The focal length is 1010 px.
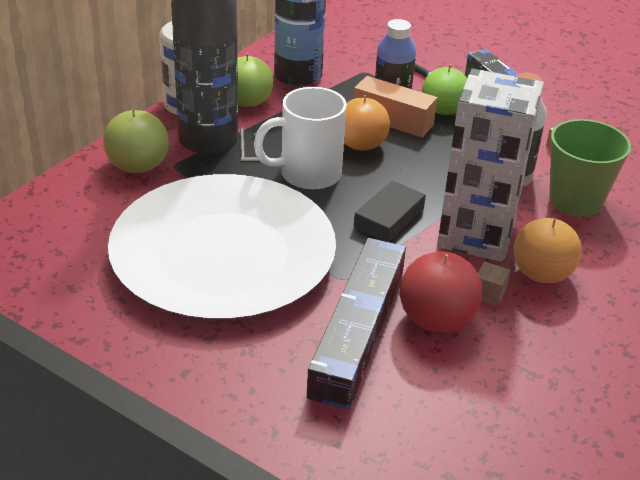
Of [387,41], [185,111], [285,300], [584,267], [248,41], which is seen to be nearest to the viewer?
[285,300]

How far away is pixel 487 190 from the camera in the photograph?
1.062 m

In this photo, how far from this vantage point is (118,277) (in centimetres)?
106.8

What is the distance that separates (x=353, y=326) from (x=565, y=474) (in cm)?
23.6

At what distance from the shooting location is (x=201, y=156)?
1249mm

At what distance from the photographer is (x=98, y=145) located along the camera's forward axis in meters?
1.258

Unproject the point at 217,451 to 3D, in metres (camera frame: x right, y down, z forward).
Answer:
(-0.068, 0.141, 0.669)

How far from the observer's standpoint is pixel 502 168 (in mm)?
1041

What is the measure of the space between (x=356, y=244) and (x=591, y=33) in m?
0.653

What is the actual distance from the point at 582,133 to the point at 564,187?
0.258ft

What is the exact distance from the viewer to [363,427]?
0.922m

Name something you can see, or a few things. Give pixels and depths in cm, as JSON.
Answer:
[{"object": "block", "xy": [400, 105], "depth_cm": 129.1}, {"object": "cube", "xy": [493, 282], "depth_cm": 104.3}]

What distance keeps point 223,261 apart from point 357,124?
0.265 m

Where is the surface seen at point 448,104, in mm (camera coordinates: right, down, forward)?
(168, -177, 1314)

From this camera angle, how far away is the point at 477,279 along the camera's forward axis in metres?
0.995

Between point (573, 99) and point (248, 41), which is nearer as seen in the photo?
point (573, 99)

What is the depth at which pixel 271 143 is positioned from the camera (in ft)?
4.191

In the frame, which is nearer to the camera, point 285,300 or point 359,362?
point 359,362
